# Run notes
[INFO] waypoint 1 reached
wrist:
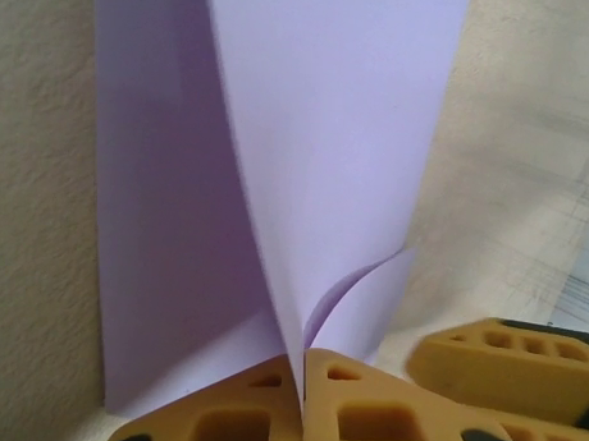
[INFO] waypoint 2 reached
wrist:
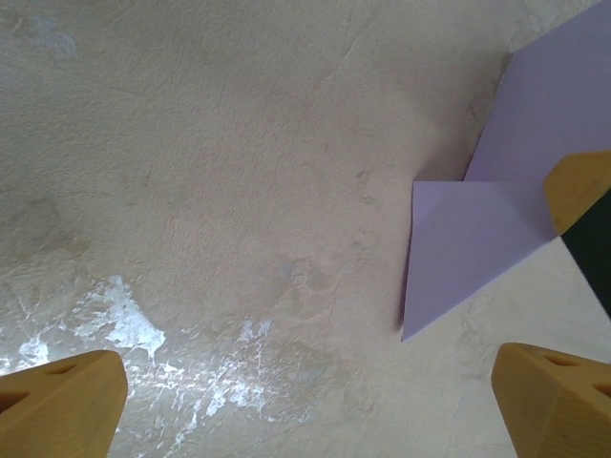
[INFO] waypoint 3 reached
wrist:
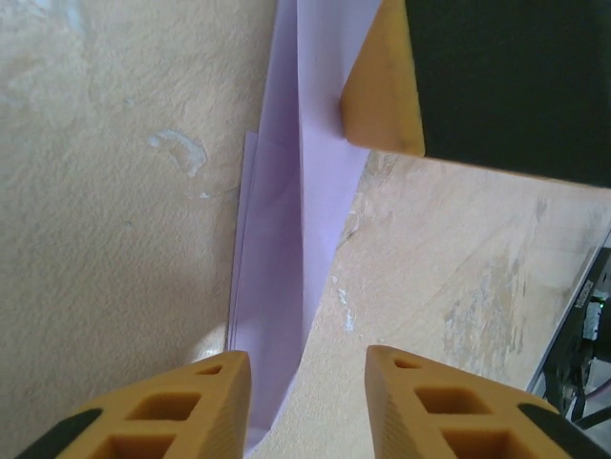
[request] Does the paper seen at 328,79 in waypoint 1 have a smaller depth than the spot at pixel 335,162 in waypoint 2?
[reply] Yep
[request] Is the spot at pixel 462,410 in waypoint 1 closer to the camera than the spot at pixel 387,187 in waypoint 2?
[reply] Yep
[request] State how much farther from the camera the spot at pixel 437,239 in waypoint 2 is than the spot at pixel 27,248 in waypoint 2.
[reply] Approx. 8.3cm
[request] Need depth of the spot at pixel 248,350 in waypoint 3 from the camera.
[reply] Approx. 11.1cm
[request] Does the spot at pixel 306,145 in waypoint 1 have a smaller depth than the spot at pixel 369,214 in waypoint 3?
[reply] Yep
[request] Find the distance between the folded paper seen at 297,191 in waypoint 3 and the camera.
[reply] Approx. 11.7cm
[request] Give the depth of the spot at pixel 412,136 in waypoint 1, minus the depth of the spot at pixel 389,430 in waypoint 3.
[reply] 6.0cm
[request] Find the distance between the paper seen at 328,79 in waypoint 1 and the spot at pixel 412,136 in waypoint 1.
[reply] Approx. 4.5cm
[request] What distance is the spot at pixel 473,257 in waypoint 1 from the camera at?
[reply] Approx. 22.8cm
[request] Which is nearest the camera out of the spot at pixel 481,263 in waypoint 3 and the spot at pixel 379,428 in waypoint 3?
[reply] The spot at pixel 379,428 in waypoint 3
